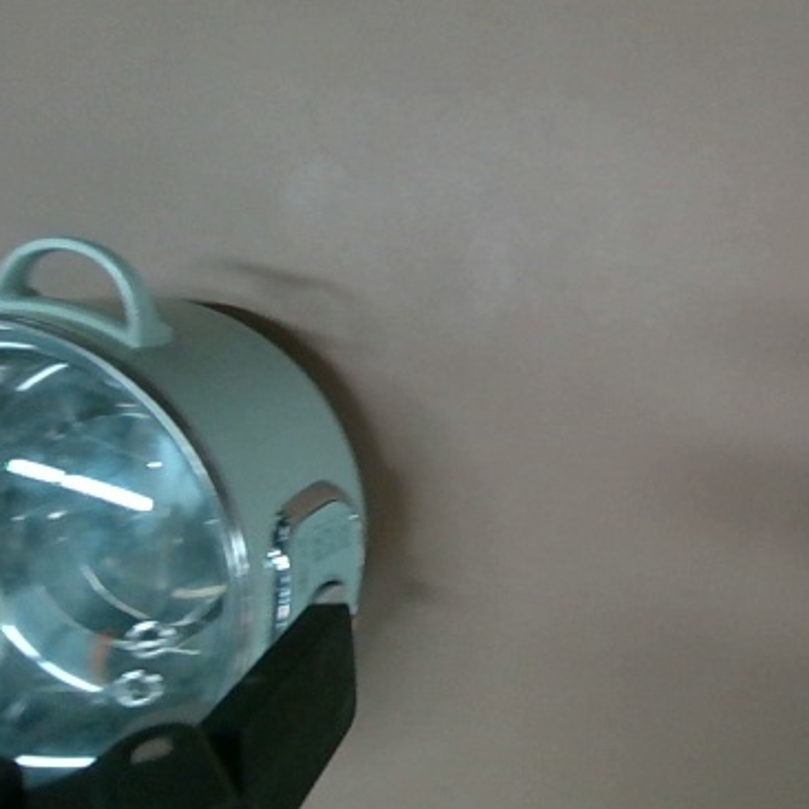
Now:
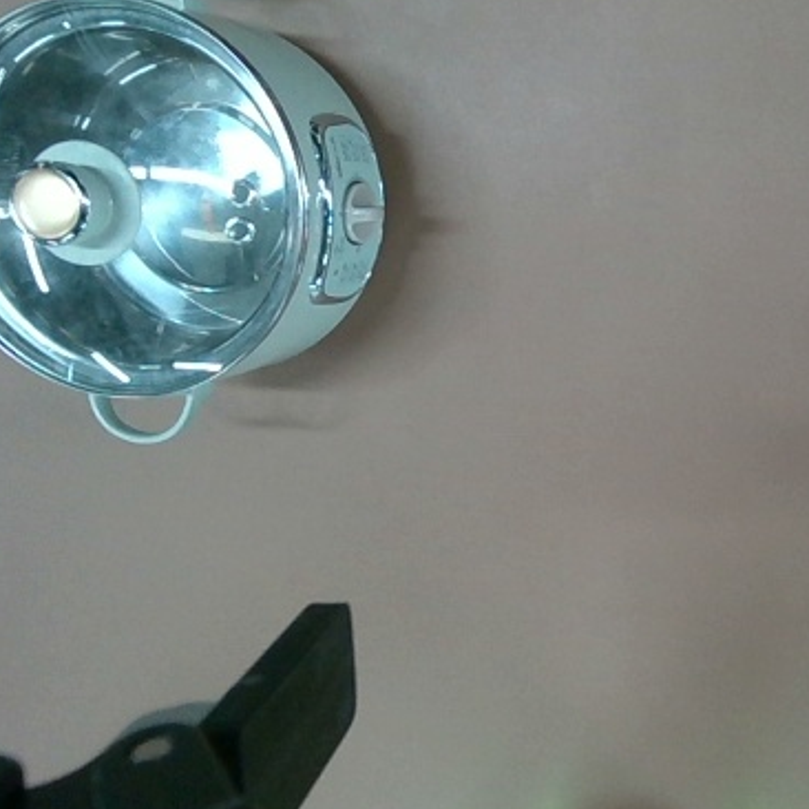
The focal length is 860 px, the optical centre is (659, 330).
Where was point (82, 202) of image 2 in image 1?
out of view
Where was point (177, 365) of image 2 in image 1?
hidden
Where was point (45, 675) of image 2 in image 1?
out of view
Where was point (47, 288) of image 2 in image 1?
out of view
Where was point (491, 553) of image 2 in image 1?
out of view
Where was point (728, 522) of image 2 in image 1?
out of view
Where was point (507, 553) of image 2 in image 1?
out of view
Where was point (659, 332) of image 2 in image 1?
[684, 779]
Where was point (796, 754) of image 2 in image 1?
out of view
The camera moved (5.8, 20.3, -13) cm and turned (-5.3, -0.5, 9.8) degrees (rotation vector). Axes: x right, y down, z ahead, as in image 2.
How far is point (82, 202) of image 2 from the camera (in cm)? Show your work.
Match in image 1: out of view, so can't triangulate
Depth by eye ≈ 46.0 cm
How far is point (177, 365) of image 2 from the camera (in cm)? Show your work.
Match in image 1: hidden, so can't triangulate
Depth by eye ≈ 54.5 cm
